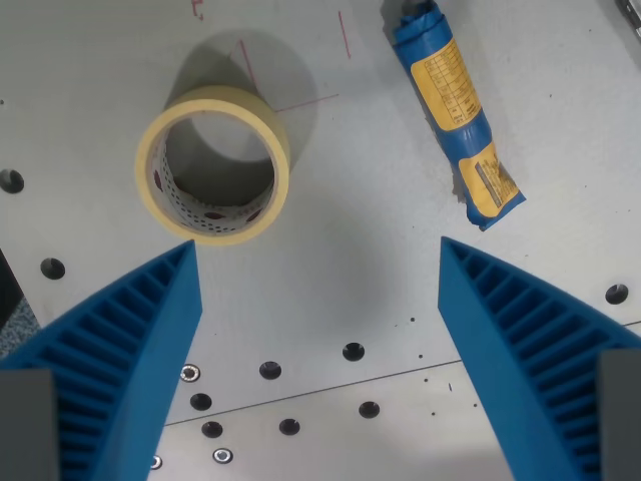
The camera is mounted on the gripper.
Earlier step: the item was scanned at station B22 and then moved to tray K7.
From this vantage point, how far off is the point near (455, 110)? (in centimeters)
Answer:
37.8 cm
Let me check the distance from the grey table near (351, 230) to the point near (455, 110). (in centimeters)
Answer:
11.9 cm
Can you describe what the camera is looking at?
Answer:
The camera looks down at a pale grey surface with dark round holes and a few red pen marks. A roll of pale yellow tape sits at the upper left, and a long blue wrapped item with yellow-orange labels lies at the upper right. Two blue ribbed gripper fingers reach in from the lower sides.
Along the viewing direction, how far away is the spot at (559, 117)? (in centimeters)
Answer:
41.6 cm
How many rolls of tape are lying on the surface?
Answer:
One
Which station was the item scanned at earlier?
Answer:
Station B22
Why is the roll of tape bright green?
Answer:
The roll of tape is actually a pale yellow or cream colour, not bright green.
